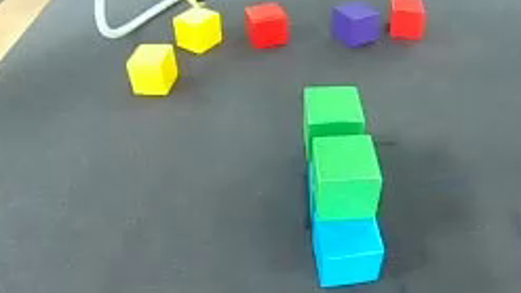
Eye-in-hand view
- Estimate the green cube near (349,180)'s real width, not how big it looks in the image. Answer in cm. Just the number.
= 3.1
